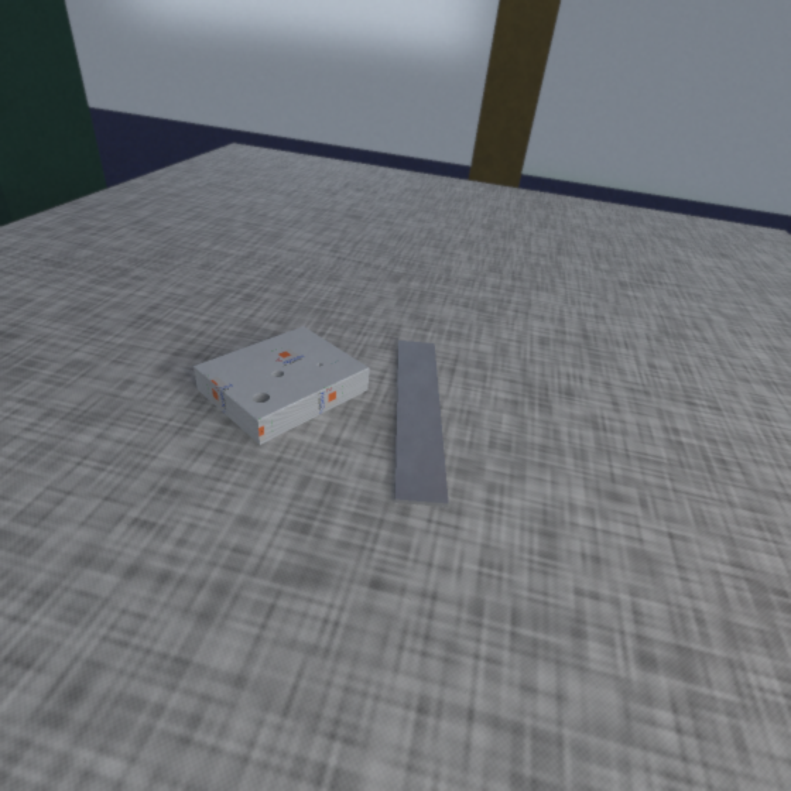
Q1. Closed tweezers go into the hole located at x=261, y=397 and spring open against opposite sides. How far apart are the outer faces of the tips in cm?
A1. Roughly 1.1 centimetres

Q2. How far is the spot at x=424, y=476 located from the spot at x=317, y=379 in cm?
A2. Roughly 10.2 centimetres

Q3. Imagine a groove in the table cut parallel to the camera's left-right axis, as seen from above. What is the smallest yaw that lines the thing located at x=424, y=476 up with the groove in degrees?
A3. Roughly 89°

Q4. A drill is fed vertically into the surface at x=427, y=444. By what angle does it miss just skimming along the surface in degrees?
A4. Roughly 90°

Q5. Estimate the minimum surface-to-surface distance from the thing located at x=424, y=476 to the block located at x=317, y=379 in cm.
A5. Roughly 2.2 centimetres

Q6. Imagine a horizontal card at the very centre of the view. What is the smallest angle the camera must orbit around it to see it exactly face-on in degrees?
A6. Roughly 54°

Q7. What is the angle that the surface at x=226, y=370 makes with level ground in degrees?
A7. Roughly 0°

